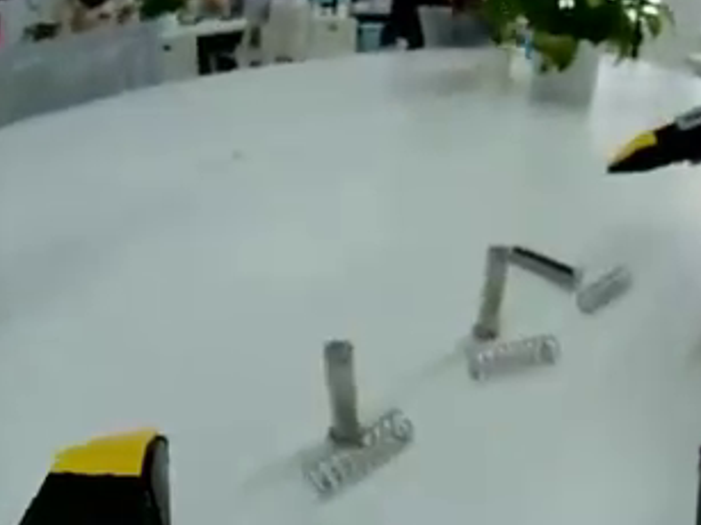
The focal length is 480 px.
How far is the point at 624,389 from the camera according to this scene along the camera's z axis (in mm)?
228

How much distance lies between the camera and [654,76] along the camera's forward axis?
127.2 centimetres

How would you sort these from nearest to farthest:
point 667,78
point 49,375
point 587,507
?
point 587,507 → point 49,375 → point 667,78

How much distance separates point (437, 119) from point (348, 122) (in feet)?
0.44

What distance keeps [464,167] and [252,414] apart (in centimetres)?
37.9

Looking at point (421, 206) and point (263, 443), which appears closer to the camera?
point (263, 443)

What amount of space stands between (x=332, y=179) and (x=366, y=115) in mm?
263

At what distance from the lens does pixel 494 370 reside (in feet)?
0.83

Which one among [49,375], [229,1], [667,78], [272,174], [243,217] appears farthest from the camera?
[229,1]

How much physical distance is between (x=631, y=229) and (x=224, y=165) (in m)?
0.43

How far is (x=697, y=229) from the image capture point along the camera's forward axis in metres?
0.37

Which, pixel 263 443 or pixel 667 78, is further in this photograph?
pixel 667 78

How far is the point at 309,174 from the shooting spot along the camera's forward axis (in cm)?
50.5

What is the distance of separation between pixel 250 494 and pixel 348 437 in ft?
0.17

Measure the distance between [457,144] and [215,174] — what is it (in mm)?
297

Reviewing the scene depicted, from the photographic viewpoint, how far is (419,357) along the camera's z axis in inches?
10.49

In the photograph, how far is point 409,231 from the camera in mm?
392

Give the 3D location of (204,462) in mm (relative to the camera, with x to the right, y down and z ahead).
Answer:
(-72, 94, 208)

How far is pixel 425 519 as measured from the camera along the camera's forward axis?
180 mm

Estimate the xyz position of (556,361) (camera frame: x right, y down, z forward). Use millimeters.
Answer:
(114, 58, 252)

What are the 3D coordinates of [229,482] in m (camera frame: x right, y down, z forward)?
(-0.058, 0.099, 0.199)

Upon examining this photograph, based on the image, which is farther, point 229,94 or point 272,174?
point 229,94

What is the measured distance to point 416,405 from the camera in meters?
0.24
